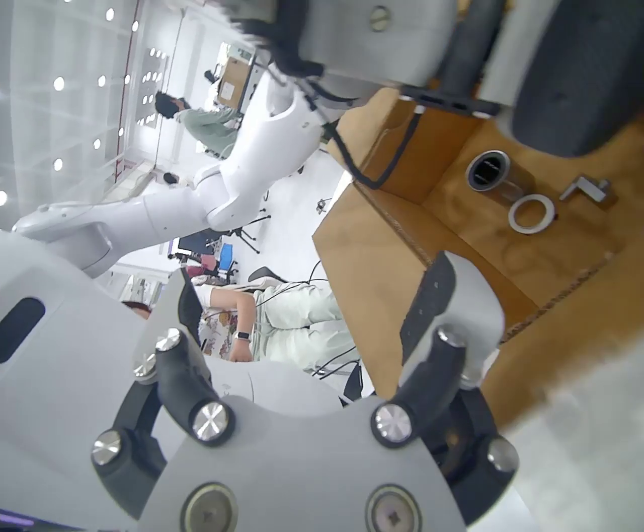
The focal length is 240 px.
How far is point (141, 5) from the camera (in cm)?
461.5
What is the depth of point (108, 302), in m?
0.28
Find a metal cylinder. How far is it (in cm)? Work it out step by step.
Position in the image: (493, 174)
Endpoints: (486, 195), (514, 161)
Size in pixels = sqrt((514 - 486)^2 + (195 - 161)^2) = 44 px
Real size ≈ 4.7 cm
Depth = focal length * real size / size in pixels = 240 * 4.7 / 44 = 25.6 cm
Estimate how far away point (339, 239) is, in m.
0.38
